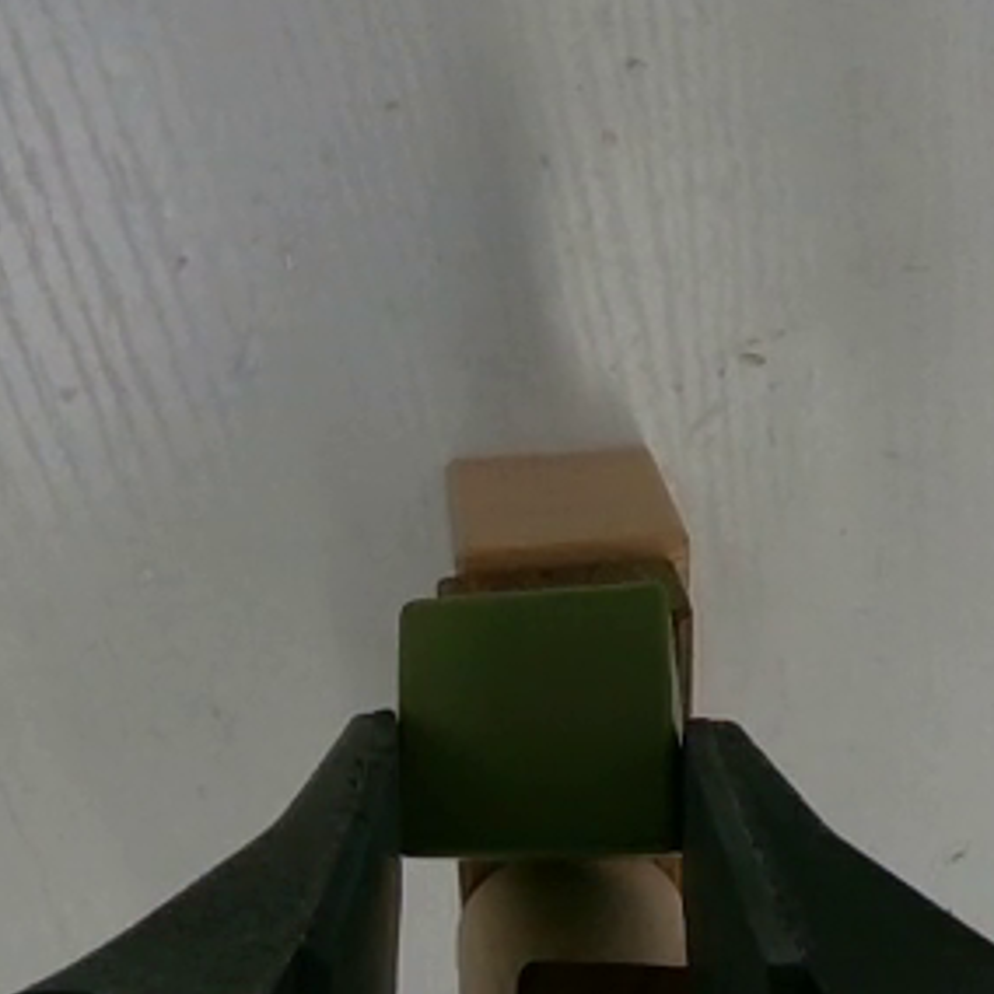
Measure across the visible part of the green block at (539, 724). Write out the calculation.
Physical span ~ 2.7 cm
Edge pixels: (532, 591), (546, 856)
Span in the image = sqrt((546 - 532)**2 + (856 - 591)**2) = 265 px
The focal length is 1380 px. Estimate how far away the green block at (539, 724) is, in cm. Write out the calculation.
Distance = focal length * physical span / span in the image = 1380 * 2.7 / 265 = 14.1 cm
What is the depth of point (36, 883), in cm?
21.7
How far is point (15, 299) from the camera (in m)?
0.177
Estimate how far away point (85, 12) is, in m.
0.164
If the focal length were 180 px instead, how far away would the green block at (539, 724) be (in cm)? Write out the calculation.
Distance = focal length * physical span / span in the image = 180 * 2.7 / 265 = 1.8 cm
